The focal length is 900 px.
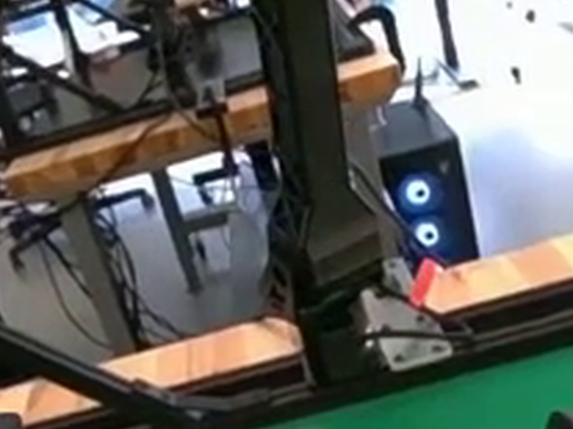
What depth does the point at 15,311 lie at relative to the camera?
225.6 cm

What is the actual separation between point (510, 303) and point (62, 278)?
1771 millimetres

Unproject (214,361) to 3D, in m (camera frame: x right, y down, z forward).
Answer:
(-0.068, 0.136, 0.827)

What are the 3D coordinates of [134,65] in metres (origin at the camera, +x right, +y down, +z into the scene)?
(-0.346, -0.331, 2.056)

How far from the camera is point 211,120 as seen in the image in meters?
1.72

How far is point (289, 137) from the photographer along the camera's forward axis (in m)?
0.61

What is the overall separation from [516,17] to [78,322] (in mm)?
2857

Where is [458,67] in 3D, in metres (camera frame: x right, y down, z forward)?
(0.737, -0.628, 4.104)

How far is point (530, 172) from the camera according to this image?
313.7 centimetres

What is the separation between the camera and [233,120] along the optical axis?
1714 mm

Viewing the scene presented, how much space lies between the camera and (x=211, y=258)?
10.111 feet

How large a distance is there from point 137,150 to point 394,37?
62.0cm

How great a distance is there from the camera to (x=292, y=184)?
63.9cm

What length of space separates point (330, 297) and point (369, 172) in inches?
45.30

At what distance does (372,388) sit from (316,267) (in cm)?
12.7

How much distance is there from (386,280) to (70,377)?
0.879ft

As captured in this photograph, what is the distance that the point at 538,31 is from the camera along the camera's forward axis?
4.58m

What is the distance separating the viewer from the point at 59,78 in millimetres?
1977
